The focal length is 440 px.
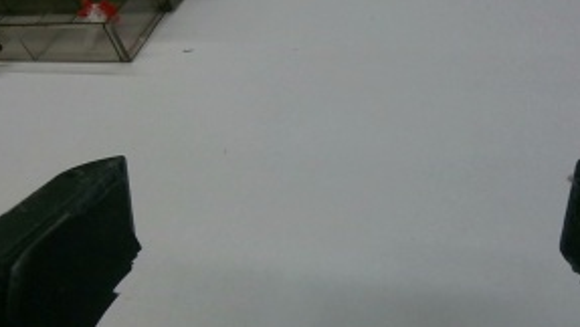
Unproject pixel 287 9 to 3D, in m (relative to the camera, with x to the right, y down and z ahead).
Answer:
(-0.001, -0.113, 0.315)

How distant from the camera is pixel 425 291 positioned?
0.158m

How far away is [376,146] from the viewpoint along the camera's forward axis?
210mm

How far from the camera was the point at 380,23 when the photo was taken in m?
0.284

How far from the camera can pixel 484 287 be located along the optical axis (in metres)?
0.156

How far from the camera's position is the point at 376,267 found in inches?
6.58

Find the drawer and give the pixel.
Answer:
[11,23]

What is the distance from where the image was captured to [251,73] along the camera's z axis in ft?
0.874

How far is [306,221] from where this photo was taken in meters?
0.188

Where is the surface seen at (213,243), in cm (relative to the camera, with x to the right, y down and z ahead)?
(-3.2, 3.3, 18.7)

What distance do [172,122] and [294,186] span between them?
88 mm

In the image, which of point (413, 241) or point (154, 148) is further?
point (154, 148)

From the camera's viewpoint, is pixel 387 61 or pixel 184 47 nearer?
pixel 387 61

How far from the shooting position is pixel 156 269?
183mm

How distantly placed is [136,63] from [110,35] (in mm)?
24

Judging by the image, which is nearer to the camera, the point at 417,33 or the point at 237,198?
the point at 237,198

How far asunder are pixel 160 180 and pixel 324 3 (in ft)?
0.594

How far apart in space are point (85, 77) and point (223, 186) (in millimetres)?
150
